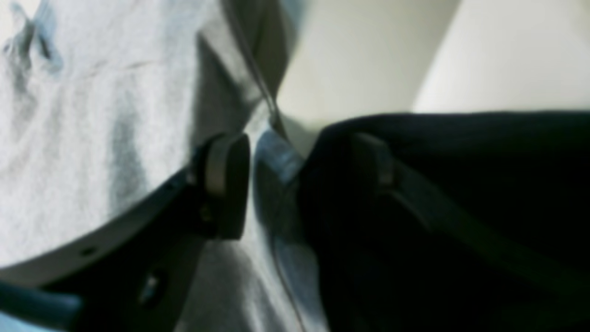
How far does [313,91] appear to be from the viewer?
0.490 feet

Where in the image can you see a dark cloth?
(492,163)

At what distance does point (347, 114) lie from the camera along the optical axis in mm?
144

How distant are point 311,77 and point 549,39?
118 millimetres

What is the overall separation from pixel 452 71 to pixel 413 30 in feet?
0.103

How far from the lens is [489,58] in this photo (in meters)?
0.127

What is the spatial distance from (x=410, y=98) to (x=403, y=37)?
35 mm

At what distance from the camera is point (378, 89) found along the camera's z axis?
141 millimetres

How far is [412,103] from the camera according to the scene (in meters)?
0.136

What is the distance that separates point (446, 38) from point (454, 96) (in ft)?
0.107

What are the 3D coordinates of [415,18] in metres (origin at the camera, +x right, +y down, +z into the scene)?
(0.066, -0.082, 0.139)

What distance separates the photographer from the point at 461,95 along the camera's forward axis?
0.426 feet

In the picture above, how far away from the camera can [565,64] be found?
118 millimetres

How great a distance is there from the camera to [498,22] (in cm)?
12.8

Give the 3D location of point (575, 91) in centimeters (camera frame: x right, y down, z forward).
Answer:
(13.1, -3.5, 11.6)
